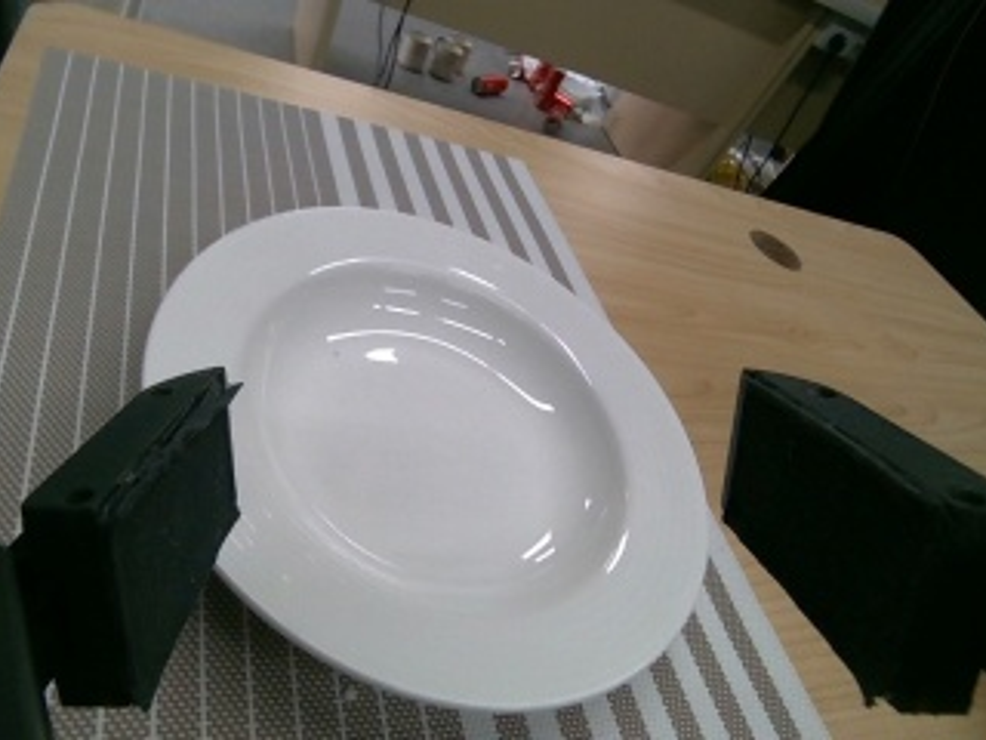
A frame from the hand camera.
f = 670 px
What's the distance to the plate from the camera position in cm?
24.3
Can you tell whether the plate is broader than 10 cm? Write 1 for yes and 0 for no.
1
